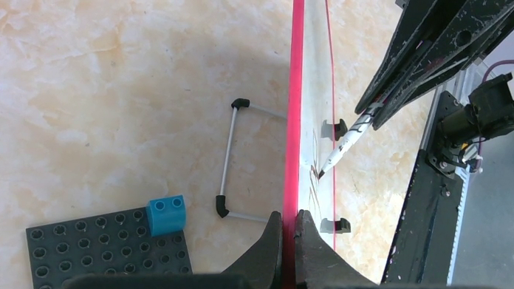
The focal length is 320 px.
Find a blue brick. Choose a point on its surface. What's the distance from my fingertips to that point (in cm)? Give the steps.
Where the fingertips would meet: at (291, 219), depth ≈ 14.9 cm
Blue brick: at (165, 208), depth ≈ 30.1 cm
Ahead = object depth - fingertip depth = 30.1 - 14.9 = 15.2 cm
Right of the fingertips ≈ -11.9 cm
Down from the fingertips ≈ 1.0 cm
Straight-line distance = √(ahead² + right² + down²) = √(15.2² + (-11.9)² + 1.0²) = 19.3 cm
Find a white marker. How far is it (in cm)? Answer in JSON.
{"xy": [363, 122], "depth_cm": 23.3}
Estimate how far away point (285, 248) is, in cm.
10.1
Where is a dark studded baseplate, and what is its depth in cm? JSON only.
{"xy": [105, 244], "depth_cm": 29.3}
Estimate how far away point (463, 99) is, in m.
0.700
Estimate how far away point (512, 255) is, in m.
0.625
